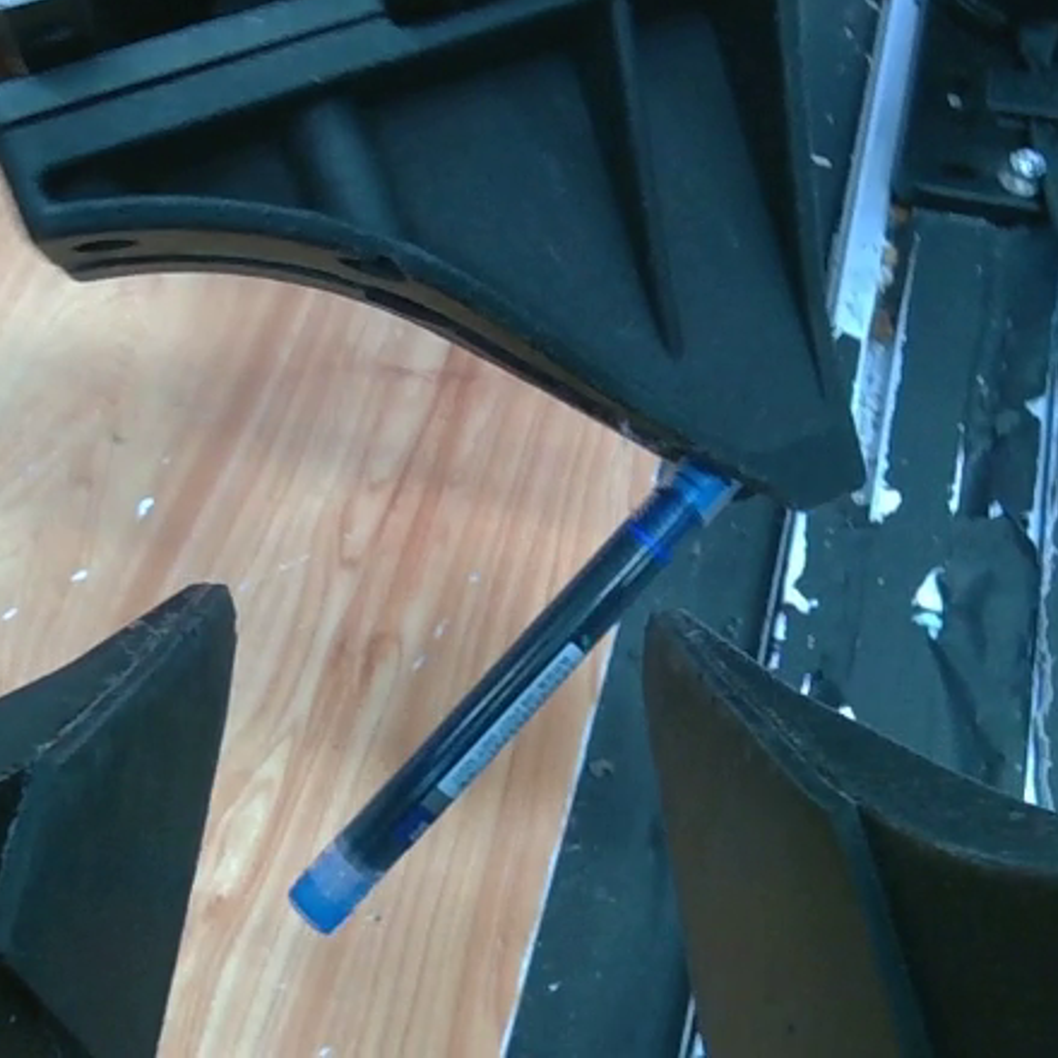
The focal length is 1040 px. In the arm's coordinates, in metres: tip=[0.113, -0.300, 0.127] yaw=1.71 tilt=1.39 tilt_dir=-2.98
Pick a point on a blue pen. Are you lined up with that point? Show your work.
Blue pen: pixel (696, 494)
Spot straight below the gripper: (500, 805)
Error right in the image ≈ 0.039 m
Error up in the image ≈ 0.020 m
Image right, in the arm's axes = (cos(yaw), sin(yaw)) = (cos(1.71), sin(1.71)) = (-0.139, 0.990)
Image up, in the arm's axes = (-sin(yaw), cos(yaw)) = (-0.990, -0.139)
Move = error right * image right + error up * image up = 0.039 * (-0.139, 0.990) + 0.020 * (-0.990, -0.139) = (-0.025, 0.036) m
New position = tip + move = (0.113, -0.300) + (-0.025, 0.036) = (0.088, -0.264) m
Distance to move = sqrt((-0.025)^2 + 0.036^2) = 0.044 m
Lined up (within 0.02 m)? 0.044 >= 0.02, so no
